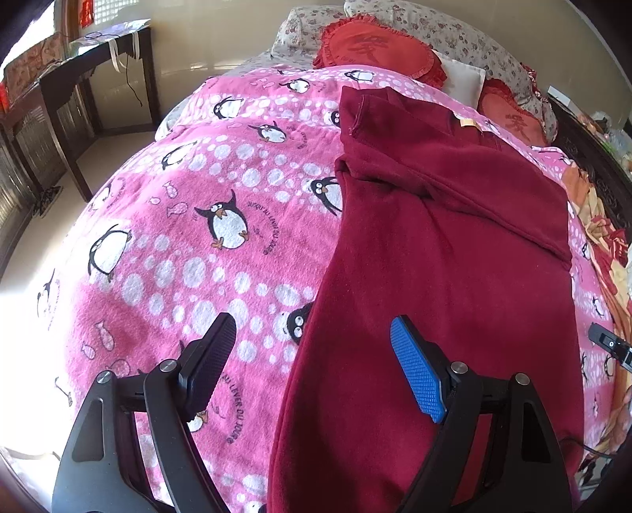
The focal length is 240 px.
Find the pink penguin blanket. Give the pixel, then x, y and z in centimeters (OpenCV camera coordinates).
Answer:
(190, 236), at (-10.0, -1.7, 18.0)

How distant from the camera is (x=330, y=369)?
0.145 metres

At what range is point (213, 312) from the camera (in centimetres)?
16.0

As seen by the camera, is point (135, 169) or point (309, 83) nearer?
point (135, 169)

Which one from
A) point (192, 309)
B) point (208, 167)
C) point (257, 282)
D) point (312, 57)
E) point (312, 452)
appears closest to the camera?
point (312, 452)

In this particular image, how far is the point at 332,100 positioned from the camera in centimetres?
29.4

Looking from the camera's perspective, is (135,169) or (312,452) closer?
(312,452)

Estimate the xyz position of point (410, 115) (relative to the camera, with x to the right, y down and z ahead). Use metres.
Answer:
(0.126, -0.183, 0.256)

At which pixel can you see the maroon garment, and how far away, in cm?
(454,284), 18.8 cm

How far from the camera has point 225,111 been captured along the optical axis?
310 mm

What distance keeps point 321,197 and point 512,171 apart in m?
0.280

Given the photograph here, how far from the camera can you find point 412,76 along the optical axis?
1.733 feet

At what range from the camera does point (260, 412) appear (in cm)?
13.1

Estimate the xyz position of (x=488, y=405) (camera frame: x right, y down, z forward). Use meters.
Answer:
(0.059, 0.049, 0.054)

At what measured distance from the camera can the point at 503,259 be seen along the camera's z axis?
0.213 meters

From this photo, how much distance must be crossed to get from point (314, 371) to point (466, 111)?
0.536 meters

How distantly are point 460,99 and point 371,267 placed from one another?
81.9 centimetres

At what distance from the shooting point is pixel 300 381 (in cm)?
13.7

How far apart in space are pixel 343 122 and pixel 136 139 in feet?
5.699
